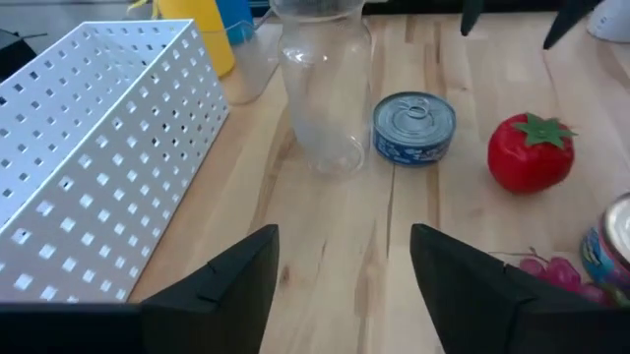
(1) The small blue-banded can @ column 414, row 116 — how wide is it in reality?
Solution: 0.078 metres
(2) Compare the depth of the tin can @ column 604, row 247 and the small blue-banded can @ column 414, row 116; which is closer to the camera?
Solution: The tin can
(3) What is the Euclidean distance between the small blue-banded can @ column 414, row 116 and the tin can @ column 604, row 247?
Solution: 0.187 metres
